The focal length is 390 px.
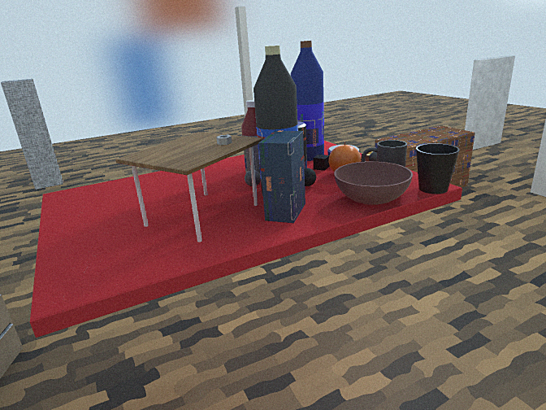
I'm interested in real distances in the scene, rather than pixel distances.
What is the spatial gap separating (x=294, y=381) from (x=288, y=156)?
84.4cm

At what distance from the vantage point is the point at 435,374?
4.035 ft

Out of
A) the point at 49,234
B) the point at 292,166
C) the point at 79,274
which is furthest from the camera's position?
the point at 49,234

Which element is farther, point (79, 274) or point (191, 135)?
point (191, 135)

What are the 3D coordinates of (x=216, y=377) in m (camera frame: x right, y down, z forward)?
(-0.183, 0.558, 1.279)

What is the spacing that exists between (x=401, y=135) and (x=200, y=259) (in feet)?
7.09

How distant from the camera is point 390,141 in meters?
0.94

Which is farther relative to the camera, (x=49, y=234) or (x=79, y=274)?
(x=49, y=234)

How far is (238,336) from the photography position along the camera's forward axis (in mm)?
1446

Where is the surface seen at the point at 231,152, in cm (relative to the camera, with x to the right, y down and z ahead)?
(-7.6, -9.5, 71.2)

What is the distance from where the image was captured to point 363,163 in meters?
0.88

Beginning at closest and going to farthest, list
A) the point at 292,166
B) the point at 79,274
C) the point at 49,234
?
the point at 79,274, the point at 292,166, the point at 49,234

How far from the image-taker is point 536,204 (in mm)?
2297

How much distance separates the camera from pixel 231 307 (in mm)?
1606

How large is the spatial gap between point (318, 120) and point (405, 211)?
390 mm

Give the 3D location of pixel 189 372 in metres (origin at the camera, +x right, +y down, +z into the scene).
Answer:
(-0.275, 0.555, 1.302)

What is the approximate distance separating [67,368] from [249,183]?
3.243 feet

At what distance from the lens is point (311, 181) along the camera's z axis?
90.0cm

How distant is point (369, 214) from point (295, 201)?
148 mm

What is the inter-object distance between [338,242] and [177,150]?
1.43 metres

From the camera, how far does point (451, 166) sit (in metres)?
0.80

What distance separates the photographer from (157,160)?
689 mm
